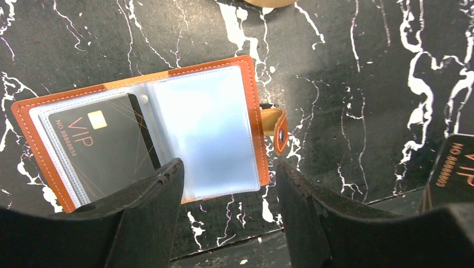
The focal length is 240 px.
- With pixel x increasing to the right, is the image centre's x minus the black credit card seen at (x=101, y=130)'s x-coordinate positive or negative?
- positive
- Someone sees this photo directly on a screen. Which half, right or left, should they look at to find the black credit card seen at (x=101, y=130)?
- left
